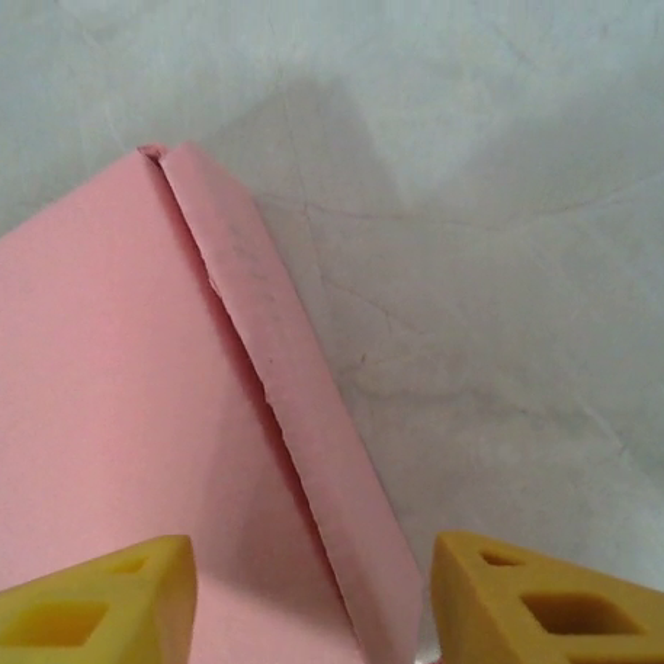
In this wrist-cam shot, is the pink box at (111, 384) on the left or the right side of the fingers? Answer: left
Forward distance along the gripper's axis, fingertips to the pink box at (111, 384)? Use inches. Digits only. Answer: 1.0
